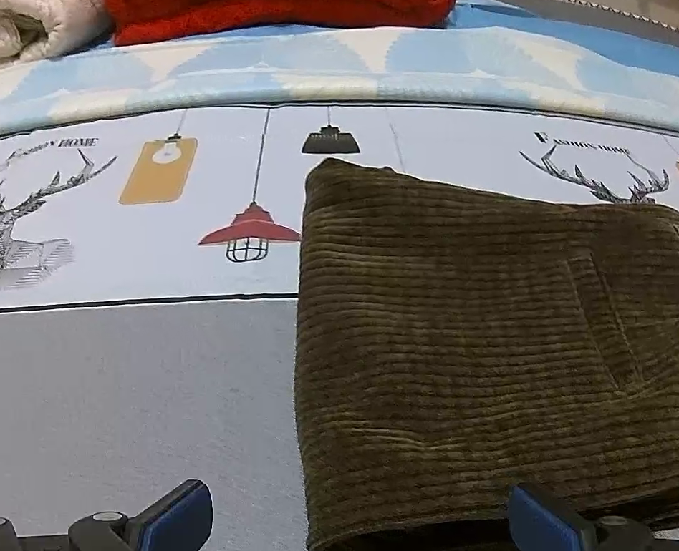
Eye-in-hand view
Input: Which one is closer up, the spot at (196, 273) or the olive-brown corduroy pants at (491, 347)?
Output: olive-brown corduroy pants at (491, 347)
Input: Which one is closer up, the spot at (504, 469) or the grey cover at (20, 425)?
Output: spot at (504, 469)
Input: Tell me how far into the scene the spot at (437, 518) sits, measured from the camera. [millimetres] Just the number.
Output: 215
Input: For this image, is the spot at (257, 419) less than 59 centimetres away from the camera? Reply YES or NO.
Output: YES
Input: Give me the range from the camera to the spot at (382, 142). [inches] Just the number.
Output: 21.7
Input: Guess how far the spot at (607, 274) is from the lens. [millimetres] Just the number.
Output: 315
